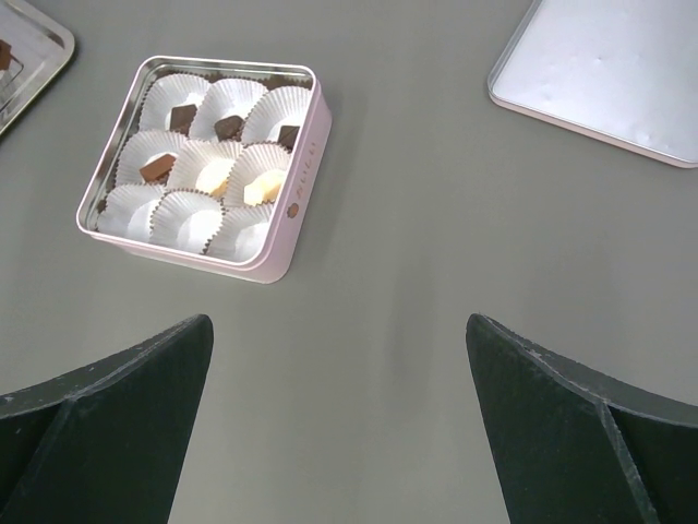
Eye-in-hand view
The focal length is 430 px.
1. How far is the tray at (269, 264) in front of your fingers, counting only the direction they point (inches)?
The tray at (269, 264) lies ahead of the gripper tips, along the gripper axis, by 5.4 inches.
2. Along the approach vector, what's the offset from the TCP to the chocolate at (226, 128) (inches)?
Counting only the direction the gripper points, the chocolate at (226, 128) is ahead of the jaw tips by 10.9 inches.
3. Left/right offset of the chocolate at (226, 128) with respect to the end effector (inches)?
In the left-right direction, the chocolate at (226, 128) is displaced from the claw by 4.4 inches to the left.
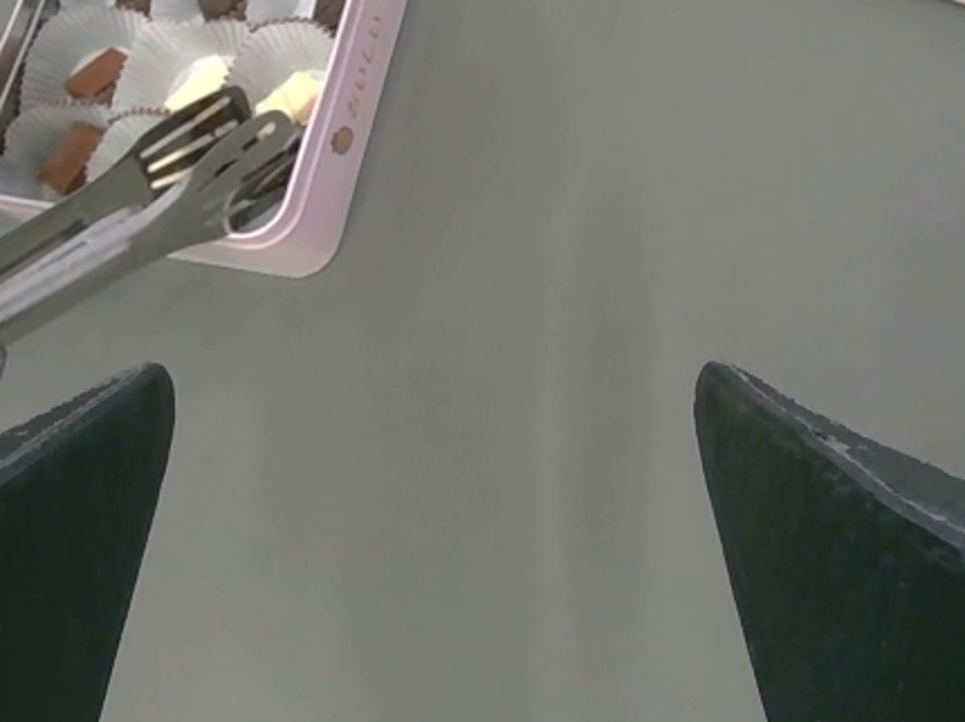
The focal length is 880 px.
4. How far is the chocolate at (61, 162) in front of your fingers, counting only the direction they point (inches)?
The chocolate at (61, 162) lies ahead of the gripper tips, along the gripper axis, by 9.4 inches.
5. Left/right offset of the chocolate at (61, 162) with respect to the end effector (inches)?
In the left-right direction, the chocolate at (61, 162) is displaced from the claw by 7.5 inches to the left.
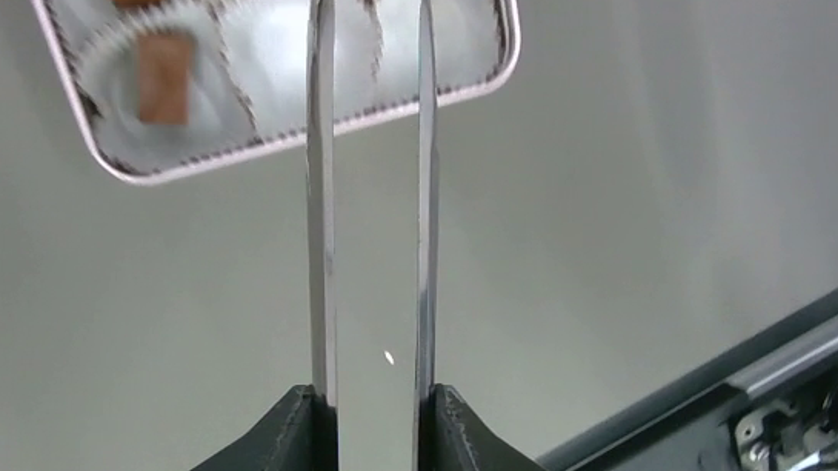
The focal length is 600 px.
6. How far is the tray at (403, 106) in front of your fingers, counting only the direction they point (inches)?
The tray lies ahead of the gripper tips, along the gripper axis, by 6.1 inches.
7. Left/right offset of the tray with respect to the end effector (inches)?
In the left-right direction, the tray is displaced from the claw by 0.5 inches to the right.
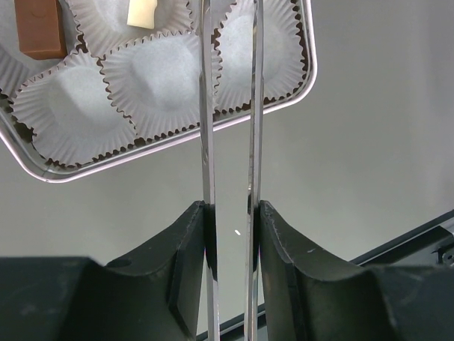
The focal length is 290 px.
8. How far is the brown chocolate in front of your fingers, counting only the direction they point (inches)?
The brown chocolate lies ahead of the gripper tips, along the gripper axis, by 3.3 inches.
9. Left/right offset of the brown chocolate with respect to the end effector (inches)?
In the left-right direction, the brown chocolate is displaced from the claw by 4.1 inches to the left.
